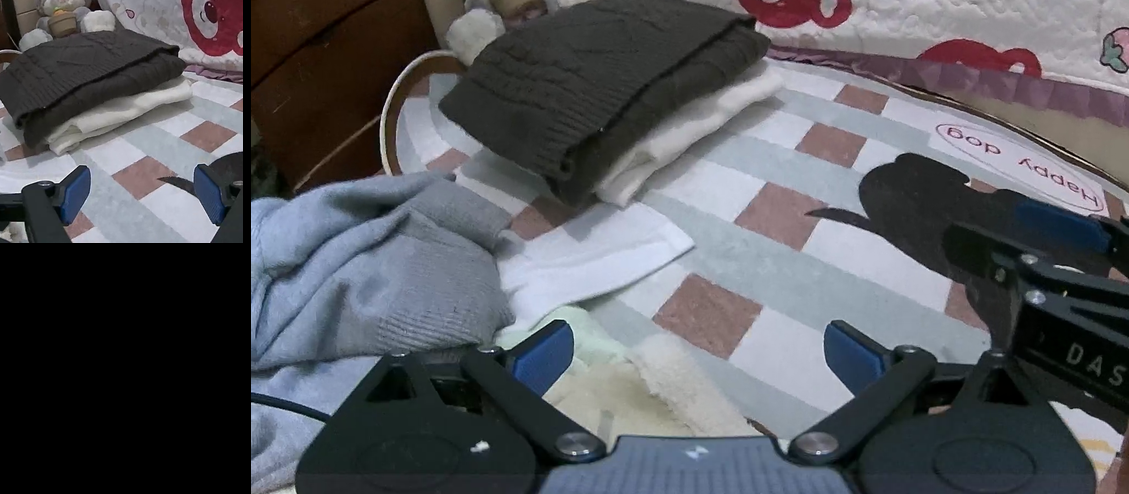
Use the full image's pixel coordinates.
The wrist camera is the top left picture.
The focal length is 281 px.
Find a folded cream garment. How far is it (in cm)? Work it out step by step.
Position in the image: (128, 110)
Edges: (112, 99), (123, 125)
Span in pixels = √((123 − 112)² + (125 − 99)²) = 28 px
Actual span ≈ 4.7 cm
Depth = focal length × actual span ÷ span in pixels = 281 × 4.7 ÷ 28 = 47.2 cm
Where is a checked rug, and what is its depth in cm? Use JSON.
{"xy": [143, 148], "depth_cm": 43.8}
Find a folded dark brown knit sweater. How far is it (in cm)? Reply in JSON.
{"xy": [87, 69], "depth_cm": 48.4}
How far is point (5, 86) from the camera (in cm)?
52.7
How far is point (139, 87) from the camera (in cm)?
48.0
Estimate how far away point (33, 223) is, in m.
0.07
